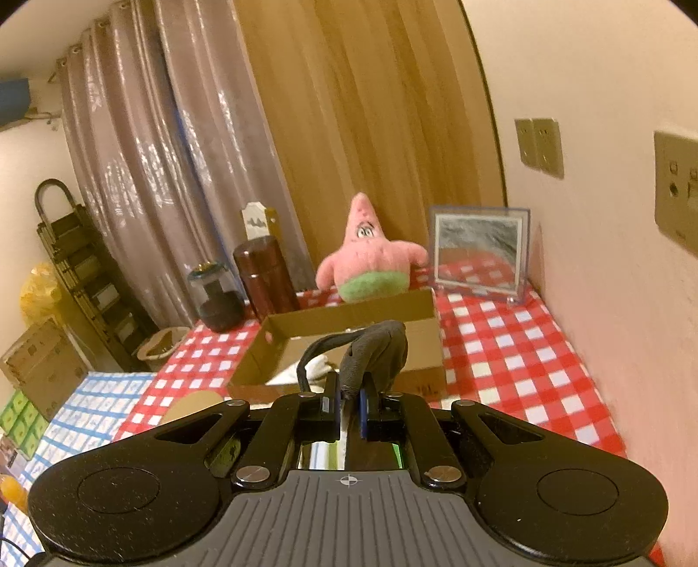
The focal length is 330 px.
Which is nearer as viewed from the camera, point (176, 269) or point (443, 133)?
point (443, 133)

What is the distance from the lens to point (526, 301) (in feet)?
1.825

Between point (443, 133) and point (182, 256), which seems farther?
point (182, 256)

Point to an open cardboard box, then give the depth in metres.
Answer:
(340, 322), 0.637 metres

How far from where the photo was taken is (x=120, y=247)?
189.5cm

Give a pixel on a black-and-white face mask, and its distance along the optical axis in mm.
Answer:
[378,349], 134 mm

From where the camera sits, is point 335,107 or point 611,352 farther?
point 335,107

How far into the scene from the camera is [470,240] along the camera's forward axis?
0.600 metres

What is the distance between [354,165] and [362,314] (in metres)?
0.340

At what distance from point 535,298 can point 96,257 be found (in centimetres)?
262.3

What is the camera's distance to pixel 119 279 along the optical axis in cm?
202.5

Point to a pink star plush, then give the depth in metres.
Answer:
[371, 257], 0.644 metres

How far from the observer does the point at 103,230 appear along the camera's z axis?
6.067ft

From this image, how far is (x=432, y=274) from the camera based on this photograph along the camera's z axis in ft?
2.236

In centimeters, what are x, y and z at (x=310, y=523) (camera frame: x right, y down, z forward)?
(-0.7, 3.9, 4.7)

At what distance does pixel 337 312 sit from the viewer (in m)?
0.629

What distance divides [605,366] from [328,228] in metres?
0.651

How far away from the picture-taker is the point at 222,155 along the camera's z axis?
60.49 inches

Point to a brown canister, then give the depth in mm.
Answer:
(265, 278), 701 mm

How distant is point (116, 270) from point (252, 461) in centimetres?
260.3

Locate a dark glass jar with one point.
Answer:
(216, 296)

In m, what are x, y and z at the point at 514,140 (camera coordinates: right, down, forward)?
(0.323, -0.314, 0.519)
